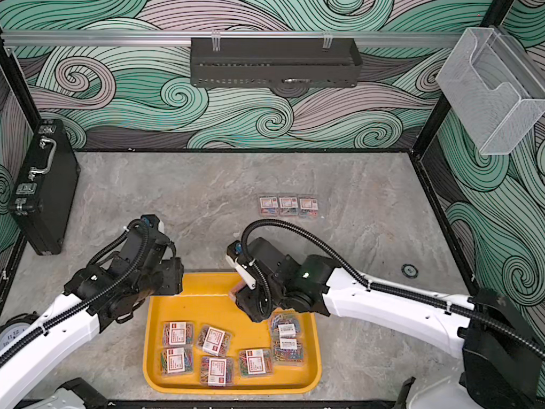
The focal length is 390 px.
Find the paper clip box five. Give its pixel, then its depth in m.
(215, 341), 0.827 m
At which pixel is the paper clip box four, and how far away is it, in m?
(174, 334), 0.841 m
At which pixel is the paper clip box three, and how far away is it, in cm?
(288, 206), 107.1 cm
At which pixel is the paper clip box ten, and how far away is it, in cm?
(286, 351), 82.2 cm
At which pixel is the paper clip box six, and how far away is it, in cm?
(172, 360), 80.6 cm
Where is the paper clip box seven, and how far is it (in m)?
(215, 371), 0.789 m
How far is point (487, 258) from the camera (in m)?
0.975
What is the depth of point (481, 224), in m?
0.993
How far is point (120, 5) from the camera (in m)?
0.926
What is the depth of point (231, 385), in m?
0.793
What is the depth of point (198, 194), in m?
1.132
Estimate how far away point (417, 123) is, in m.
1.198
